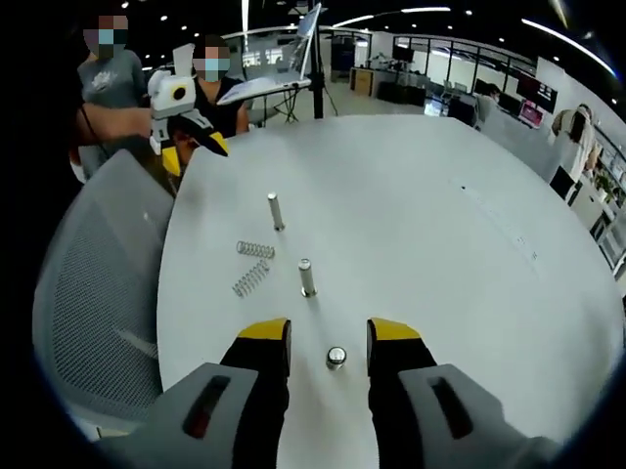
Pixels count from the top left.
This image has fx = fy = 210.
From the camera, how far is pixel <414, 195>?
Depth: 34.4 cm.
From the camera, how far is pixel <401, 90>?
Depth: 403.0 cm.
From the camera, how far is pixel <416, 64>?
Depth: 391.6 cm.
